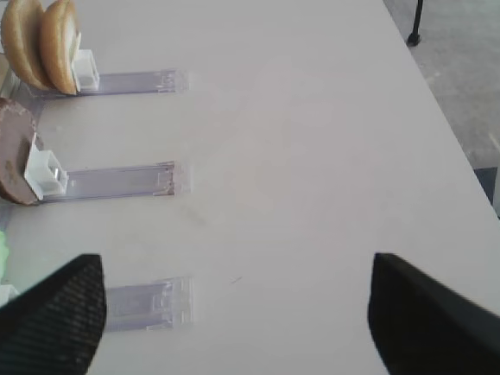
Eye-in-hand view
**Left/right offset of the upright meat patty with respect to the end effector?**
Left by 7 inches

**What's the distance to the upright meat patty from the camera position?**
12 inches

